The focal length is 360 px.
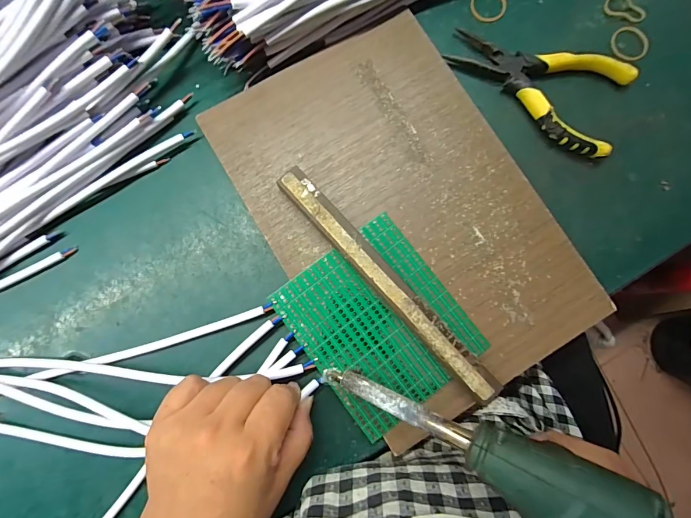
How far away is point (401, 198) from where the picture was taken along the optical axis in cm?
28.6

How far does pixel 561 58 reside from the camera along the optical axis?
0.294 meters

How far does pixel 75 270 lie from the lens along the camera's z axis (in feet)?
0.911

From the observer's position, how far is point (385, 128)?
0.291 m

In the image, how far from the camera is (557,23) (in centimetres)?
31.3

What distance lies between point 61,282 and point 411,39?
33.5 cm

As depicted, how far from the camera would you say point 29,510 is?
9.97 inches

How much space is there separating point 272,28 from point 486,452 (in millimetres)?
308

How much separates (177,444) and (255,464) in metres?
0.045

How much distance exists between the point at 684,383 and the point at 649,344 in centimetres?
10.2

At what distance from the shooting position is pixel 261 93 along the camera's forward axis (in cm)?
29.2

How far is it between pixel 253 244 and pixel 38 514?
0.239m

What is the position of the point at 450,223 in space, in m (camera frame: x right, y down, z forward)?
(0.081, -0.027, 0.283)

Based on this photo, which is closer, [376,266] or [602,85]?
[376,266]

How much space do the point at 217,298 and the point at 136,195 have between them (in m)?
0.105

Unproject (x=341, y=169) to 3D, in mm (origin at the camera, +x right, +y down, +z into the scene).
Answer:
(-3, -71, 286)

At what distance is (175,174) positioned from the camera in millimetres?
291

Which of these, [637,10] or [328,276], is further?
[637,10]

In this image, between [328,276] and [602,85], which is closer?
[328,276]

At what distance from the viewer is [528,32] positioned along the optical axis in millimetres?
311

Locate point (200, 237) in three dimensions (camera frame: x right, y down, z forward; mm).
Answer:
(-113, -17, 284)
